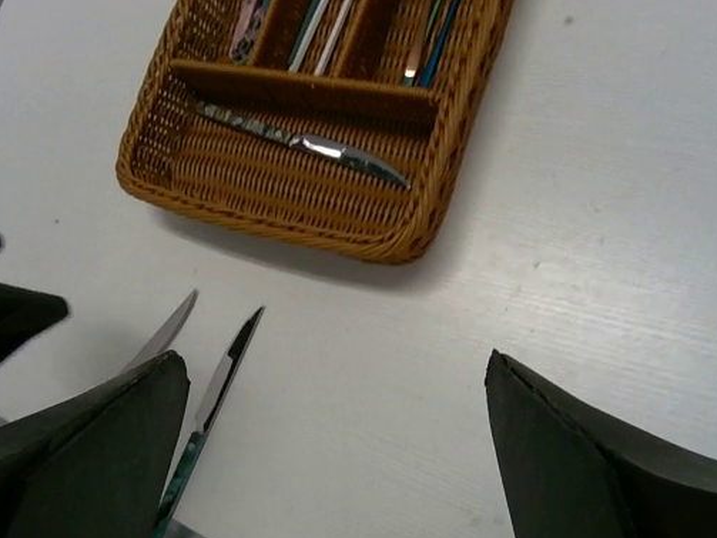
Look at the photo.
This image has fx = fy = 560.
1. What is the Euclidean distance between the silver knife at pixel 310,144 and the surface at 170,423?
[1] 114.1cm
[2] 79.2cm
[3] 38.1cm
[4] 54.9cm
3
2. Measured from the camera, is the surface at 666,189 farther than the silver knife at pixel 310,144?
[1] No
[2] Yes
1
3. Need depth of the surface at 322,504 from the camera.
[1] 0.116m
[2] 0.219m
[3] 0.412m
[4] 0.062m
3
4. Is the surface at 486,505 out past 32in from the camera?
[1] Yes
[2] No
2
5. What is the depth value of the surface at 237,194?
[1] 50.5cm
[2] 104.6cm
1
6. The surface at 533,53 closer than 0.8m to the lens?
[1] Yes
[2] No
1
